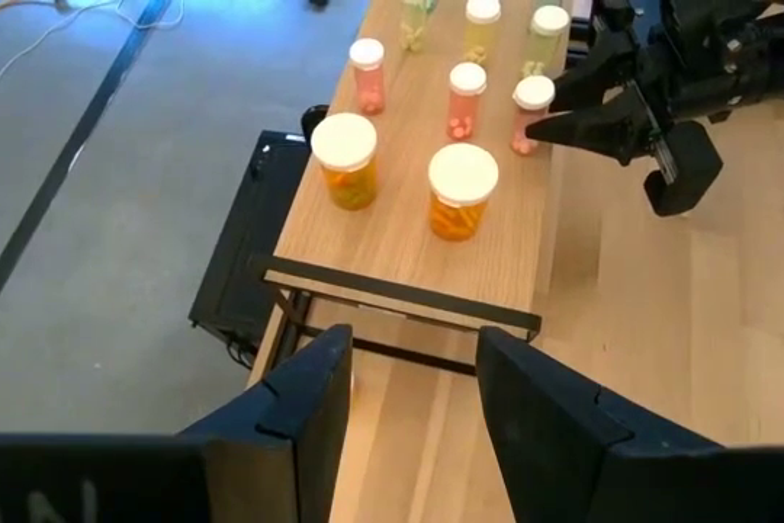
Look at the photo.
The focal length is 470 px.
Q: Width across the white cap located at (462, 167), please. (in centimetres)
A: 4.7 cm
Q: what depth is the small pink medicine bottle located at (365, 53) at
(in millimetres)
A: 380 mm
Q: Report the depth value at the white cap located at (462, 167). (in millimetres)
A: 323 mm
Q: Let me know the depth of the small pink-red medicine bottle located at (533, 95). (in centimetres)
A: 35.1 cm
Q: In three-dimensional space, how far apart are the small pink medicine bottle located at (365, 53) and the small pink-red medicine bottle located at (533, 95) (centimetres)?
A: 13.8 cm
